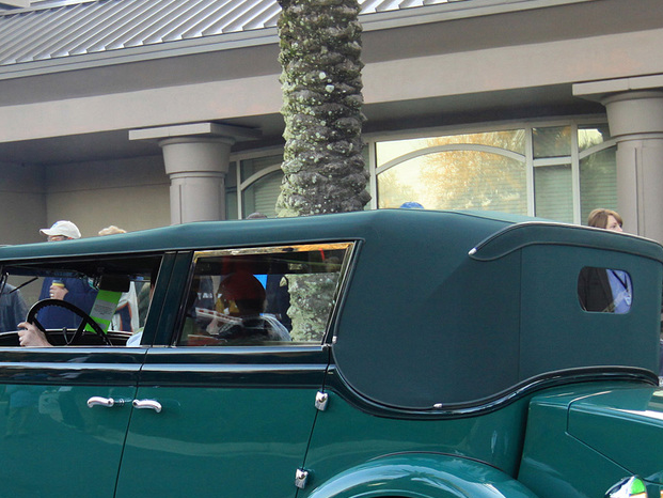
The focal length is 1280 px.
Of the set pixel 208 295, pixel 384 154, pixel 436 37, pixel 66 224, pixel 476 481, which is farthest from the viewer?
pixel 384 154

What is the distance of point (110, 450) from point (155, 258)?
0.71 meters

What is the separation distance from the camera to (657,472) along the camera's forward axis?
3.76 meters

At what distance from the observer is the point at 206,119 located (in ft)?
50.0

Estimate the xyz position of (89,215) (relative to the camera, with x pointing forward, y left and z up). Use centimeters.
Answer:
(1914, 367, 52)

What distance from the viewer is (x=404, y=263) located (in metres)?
4.21

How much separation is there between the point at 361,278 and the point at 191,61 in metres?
11.3

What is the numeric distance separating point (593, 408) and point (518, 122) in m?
12.4

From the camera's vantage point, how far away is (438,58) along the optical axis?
1413cm

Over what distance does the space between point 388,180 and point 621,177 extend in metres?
4.07

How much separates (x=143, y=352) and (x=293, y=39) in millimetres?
4250

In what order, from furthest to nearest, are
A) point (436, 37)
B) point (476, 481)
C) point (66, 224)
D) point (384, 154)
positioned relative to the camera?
point (384, 154)
point (436, 37)
point (66, 224)
point (476, 481)

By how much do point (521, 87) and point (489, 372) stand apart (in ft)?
33.2

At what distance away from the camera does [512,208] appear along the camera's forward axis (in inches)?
634

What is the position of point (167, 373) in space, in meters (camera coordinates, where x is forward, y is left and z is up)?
(4.42, 0.58, -0.43)

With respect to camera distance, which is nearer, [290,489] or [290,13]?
[290,489]

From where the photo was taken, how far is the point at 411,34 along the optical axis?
14.1 m

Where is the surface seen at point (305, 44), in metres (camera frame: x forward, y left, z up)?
(8.31, 0.17, 1.31)

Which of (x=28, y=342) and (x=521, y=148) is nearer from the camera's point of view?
(x=28, y=342)

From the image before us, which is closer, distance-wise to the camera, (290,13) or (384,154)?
(290,13)

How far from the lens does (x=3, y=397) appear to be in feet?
15.6

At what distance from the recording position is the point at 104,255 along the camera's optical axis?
4.70 meters

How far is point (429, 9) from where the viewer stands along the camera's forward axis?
13.7 m
